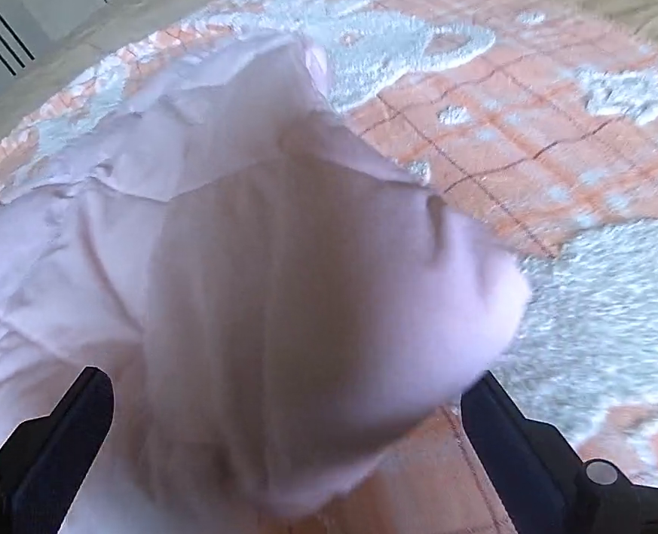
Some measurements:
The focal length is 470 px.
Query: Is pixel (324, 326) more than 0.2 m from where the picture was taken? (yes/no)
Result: no
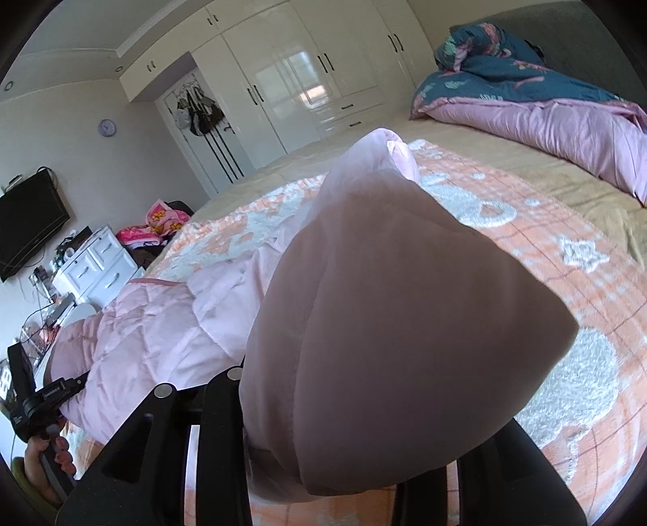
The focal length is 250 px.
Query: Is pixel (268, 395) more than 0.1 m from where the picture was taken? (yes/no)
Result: no
